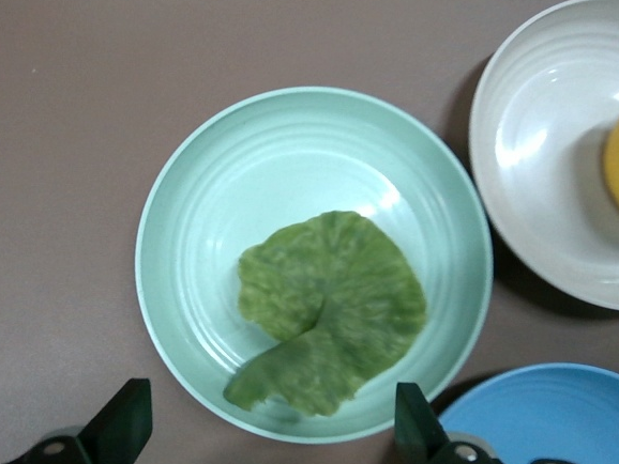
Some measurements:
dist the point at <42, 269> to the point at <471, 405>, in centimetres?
26.9

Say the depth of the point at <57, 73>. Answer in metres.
0.262

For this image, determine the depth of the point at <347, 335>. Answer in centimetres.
24.1

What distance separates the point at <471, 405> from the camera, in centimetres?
24.2

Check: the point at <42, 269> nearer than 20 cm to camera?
No

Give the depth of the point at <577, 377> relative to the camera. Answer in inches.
9.6

